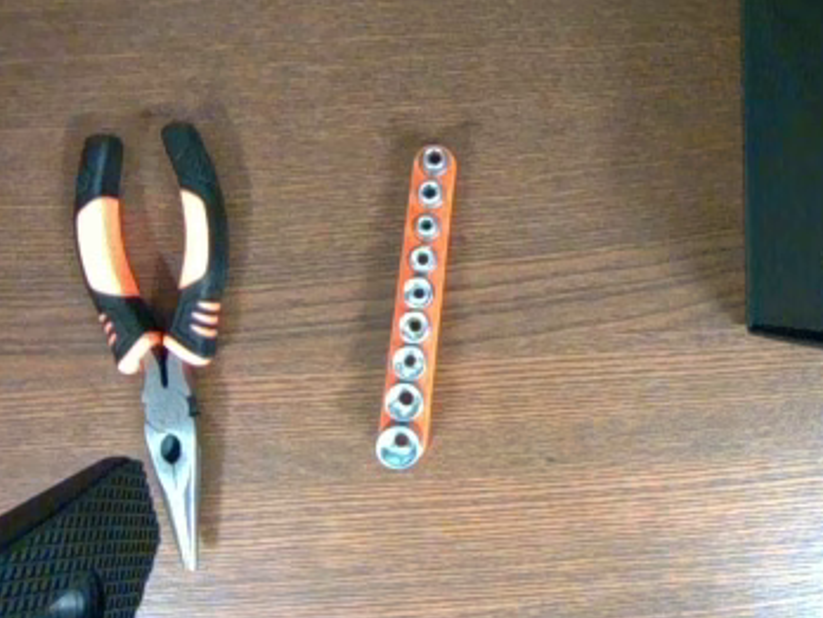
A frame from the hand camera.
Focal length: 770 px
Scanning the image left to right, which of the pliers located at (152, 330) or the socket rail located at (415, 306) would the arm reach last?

the socket rail

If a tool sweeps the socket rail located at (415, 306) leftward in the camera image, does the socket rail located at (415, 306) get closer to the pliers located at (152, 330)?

yes

